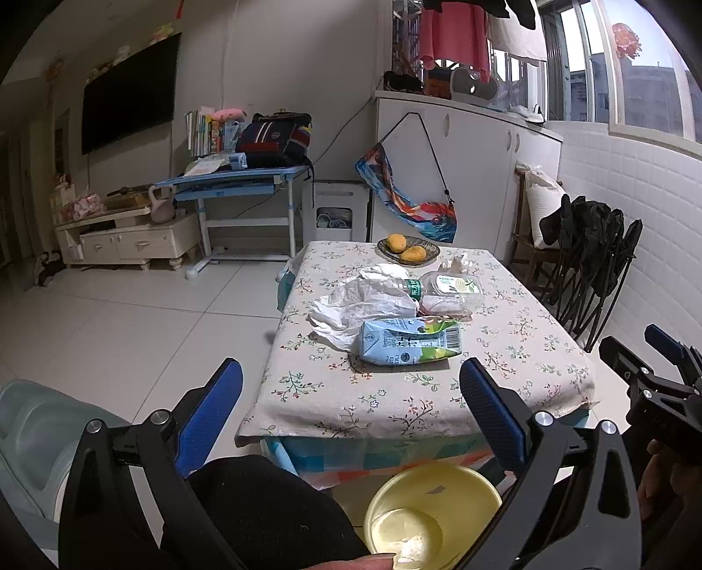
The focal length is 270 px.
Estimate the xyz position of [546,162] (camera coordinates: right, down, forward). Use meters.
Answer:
(1.212, -0.752, 1.205)

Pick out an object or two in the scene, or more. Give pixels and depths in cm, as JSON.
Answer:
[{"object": "yellow basin", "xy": [438, 486], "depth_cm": 37.6}, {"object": "table", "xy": [504, 350], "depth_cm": 35.1}, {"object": "milk carton", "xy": [410, 341], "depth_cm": 32.0}]

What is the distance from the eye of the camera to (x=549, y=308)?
1206mm

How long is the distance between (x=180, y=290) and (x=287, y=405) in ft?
4.312

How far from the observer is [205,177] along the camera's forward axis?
1054 mm

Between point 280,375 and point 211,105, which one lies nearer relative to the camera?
point 280,375

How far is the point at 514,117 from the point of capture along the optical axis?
110.2 cm

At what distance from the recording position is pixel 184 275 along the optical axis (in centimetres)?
141.0

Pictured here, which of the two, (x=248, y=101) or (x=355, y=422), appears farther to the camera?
(x=248, y=101)

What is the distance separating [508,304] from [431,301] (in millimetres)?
203

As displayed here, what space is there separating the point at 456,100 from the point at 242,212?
155.0 cm

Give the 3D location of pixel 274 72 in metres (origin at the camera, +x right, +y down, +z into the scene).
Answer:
(-0.454, -1.297, 1.225)

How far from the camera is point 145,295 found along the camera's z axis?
3.931 feet

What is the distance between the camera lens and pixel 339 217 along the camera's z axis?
1448 millimetres

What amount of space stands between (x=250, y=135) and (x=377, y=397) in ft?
4.080

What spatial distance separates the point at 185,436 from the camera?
6.1cm

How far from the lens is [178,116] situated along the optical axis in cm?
130.7

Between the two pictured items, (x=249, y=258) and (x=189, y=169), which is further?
(x=249, y=258)
